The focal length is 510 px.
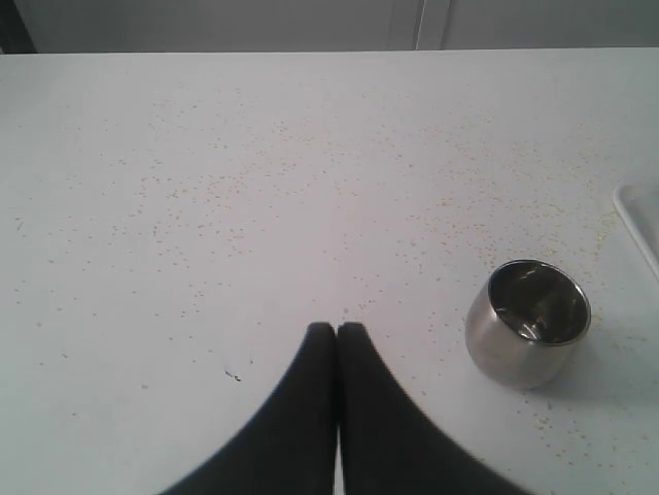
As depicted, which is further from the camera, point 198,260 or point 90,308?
point 198,260

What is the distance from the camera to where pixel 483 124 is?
578 mm

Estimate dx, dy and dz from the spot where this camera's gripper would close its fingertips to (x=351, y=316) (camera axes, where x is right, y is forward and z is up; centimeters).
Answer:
(1.7, 29.0, -4.2)

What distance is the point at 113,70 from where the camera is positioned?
63.4 centimetres

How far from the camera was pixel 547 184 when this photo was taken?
0.52 meters

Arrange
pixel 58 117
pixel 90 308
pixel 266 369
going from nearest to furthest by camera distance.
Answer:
pixel 266 369 → pixel 90 308 → pixel 58 117

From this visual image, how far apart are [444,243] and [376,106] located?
8.33 inches

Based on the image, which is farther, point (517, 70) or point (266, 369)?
point (517, 70)

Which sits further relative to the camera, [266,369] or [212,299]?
[212,299]

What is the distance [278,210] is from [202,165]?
0.10m

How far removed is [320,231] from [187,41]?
73.3 centimetres

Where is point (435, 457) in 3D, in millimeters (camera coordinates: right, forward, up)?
(14, 66, -30)

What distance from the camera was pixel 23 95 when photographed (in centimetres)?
59.5

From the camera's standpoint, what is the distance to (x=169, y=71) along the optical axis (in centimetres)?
63.4

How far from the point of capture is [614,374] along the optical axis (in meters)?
0.38

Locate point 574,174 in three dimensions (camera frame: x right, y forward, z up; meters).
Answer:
(0.253, 0.525, 0.051)

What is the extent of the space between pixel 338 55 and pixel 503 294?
417mm

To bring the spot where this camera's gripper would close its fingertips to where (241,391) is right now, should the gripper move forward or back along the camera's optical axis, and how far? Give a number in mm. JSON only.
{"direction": "forward", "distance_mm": 247}

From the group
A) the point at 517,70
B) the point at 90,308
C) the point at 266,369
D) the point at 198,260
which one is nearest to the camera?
the point at 266,369

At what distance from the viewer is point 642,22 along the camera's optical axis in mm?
1041

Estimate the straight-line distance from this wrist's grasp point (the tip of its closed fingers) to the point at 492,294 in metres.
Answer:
0.27

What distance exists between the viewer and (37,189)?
495 mm

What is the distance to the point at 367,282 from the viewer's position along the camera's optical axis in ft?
1.42

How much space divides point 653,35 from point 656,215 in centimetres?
77.9

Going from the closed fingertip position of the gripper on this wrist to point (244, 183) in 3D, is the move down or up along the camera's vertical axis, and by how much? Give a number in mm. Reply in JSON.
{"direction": "up", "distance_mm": 73}

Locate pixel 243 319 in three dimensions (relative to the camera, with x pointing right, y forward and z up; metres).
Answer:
(-0.068, 0.406, -0.076)

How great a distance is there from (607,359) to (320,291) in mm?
227
